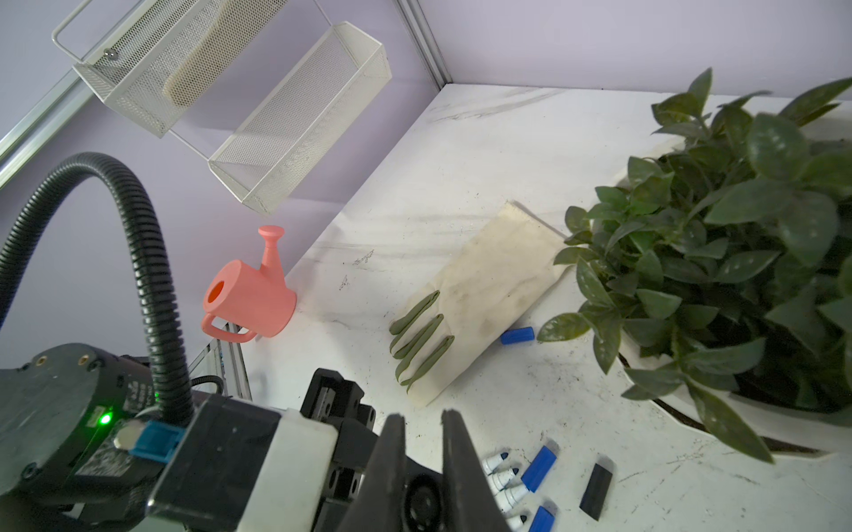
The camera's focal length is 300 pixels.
Flicking between left and right images of a stereo camera here, which would appear to jump more: the beige glove or the spare black cap near (597, 491)?
the spare black cap
In a depth map coloured red for near and blue for far, would the spare black cap near (597, 491) be bluer than the beige glove?
no
When the gripper slides sideways to push the beige glove, which side of the gripper leads, right or left, from the camera's view?
right
Hit the spare black cap near (597, 491) sideways toward the nearest side edge of the frame. Which way is that, right or left?
right
If a loop walks image rows from top to bottom, which of the spare black cap near (597, 491) or the beige glove does it hit last?
the spare black cap
